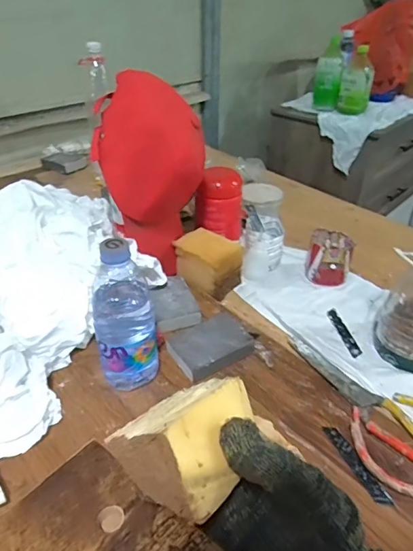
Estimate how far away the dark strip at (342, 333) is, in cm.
63.5
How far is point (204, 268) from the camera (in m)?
0.672
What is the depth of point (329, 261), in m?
0.695
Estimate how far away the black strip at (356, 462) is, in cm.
46.8
